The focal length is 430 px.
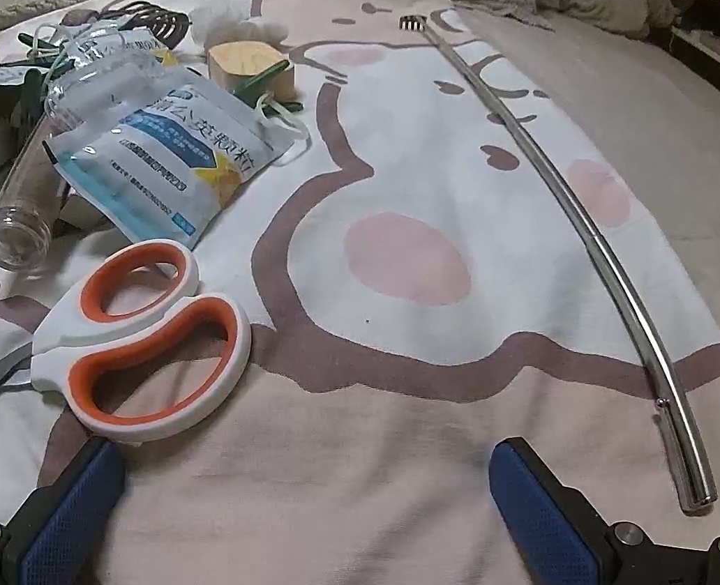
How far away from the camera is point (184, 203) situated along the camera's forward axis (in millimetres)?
132

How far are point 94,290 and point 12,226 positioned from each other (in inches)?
1.62

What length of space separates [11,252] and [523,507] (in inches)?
6.36

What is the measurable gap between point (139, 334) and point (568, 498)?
0.105m

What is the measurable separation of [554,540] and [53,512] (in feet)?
0.314

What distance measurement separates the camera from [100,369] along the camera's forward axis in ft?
0.297

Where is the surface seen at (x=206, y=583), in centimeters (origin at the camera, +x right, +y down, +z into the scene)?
(-2.9, 5.9, 6.8)

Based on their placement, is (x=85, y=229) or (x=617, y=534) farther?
(x=85, y=229)

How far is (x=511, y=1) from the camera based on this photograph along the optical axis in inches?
22.70

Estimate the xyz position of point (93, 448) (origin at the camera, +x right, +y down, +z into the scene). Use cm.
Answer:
(-5.8, 3.4, 7.6)

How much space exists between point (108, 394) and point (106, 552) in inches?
1.58

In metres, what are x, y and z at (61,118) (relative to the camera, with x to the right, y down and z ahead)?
(-0.109, -0.068, 0.123)

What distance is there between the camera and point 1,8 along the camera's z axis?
405 millimetres

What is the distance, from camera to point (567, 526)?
0.064m

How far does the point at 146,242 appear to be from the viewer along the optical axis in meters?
0.115

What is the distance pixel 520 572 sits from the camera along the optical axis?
0.248 ft

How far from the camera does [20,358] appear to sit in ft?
0.298

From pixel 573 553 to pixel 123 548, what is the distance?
0.091 metres

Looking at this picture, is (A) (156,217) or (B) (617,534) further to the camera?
(A) (156,217)

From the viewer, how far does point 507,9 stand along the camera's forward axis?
22.80 inches

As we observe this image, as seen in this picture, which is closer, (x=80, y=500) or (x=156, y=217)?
(x=80, y=500)
